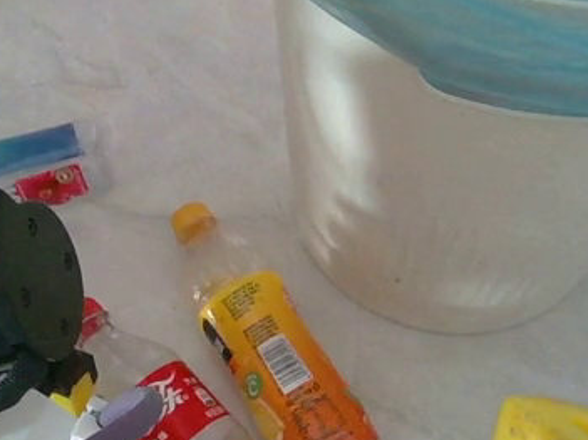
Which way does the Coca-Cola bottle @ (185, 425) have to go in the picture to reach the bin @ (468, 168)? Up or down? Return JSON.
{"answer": "up"}
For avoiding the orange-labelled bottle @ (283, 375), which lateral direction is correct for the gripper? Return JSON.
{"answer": "left"}
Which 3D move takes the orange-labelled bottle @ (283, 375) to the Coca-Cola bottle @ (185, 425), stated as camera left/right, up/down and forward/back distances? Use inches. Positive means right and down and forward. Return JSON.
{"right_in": -2.2, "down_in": 1.0, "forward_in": -0.5}
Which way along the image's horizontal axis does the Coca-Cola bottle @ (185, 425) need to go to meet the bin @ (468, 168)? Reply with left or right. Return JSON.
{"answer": "right"}
